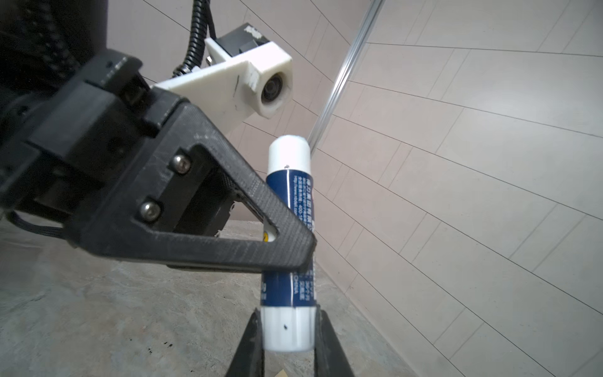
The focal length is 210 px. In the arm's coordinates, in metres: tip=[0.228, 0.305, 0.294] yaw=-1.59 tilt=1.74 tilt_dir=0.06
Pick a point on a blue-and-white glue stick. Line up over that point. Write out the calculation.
Blue-and-white glue stick: at (281, 185)
Spot straight below the gripper: (288, 324)
Offset right in the image ~ -0.025 m
Offset up in the image ~ 0.023 m
Image right, in the arm's axes = (cos(yaw), sin(yaw)) = (cos(-1.59), sin(-1.59)) = (-0.019, -1.000)
Image up, in the arm's axes = (-sin(yaw), cos(yaw)) = (1.000, -0.019)
Move = offset right * image right + offset up * image up = -0.025 * (-0.019, -1.000) + 0.023 * (1.000, -0.019) = (0.023, 0.025) m
Goal = tip + move = (0.228, 0.305) + (0.023, 0.025) = (0.251, 0.330) m
Length of the move = sqrt(0.023**2 + 0.025**2) = 0.034 m
Lined up to begin with (within 0.02 m)? 0.034 >= 0.02, so no
